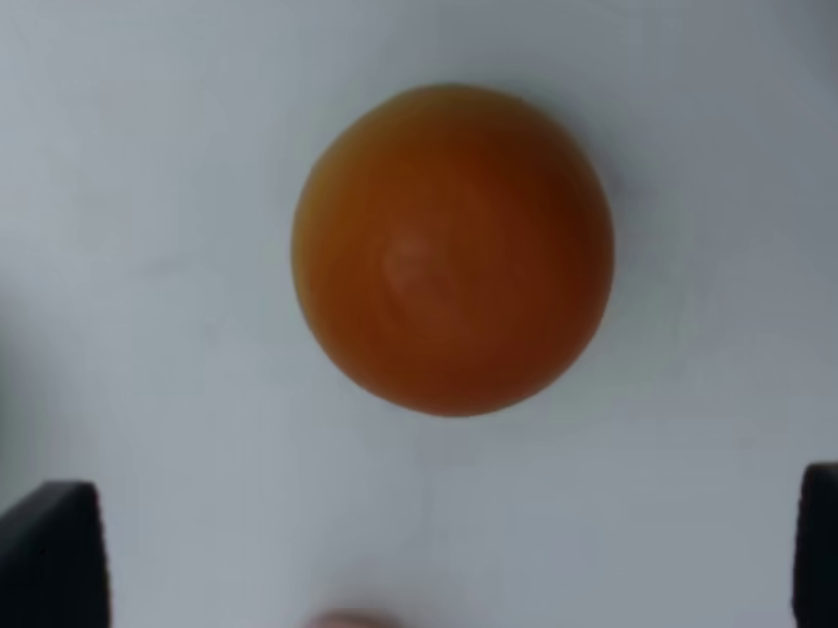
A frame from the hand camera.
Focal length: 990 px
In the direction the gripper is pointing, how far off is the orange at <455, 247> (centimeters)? 6.8 cm.
